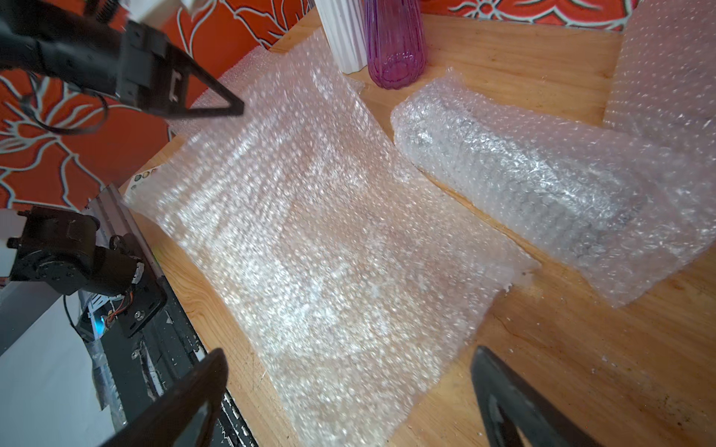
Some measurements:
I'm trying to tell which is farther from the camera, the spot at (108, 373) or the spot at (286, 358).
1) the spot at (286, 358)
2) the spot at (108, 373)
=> 2
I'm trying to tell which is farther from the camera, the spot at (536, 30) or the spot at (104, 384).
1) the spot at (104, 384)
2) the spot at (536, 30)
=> 2
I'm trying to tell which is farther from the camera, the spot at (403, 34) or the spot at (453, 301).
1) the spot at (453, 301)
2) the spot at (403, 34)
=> 2
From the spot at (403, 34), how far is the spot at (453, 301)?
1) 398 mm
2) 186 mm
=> 1
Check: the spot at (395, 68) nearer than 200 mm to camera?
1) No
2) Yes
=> 1
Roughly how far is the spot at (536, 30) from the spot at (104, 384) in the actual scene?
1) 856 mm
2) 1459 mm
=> 1
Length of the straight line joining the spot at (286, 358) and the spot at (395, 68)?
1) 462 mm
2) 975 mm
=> 1
